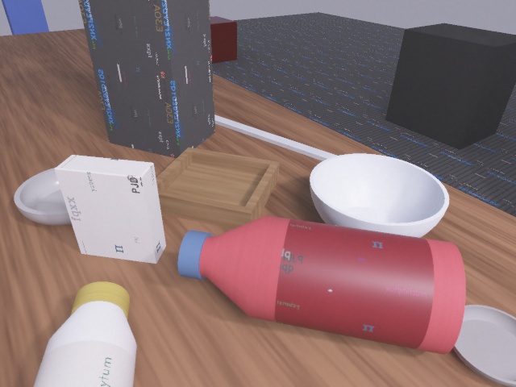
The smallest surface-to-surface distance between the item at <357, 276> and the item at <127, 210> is 0.033 metres.
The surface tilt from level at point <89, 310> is 22 degrees.
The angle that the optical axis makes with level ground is 33 degrees.
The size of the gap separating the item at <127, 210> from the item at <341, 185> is 0.114 metres.
